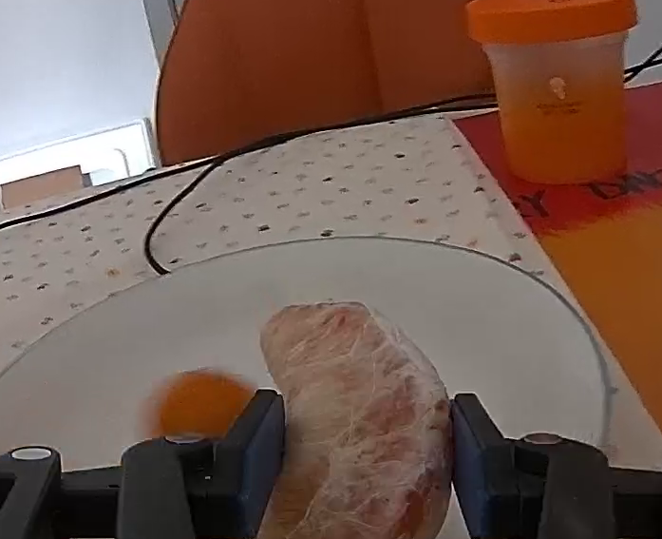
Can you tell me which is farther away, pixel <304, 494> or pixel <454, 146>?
pixel <454, 146>

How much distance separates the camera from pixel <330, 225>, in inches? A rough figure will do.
16

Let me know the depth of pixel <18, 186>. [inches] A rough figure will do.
69

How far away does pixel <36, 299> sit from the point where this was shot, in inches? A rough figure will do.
16

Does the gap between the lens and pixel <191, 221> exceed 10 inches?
Yes

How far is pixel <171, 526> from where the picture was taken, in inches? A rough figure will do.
3

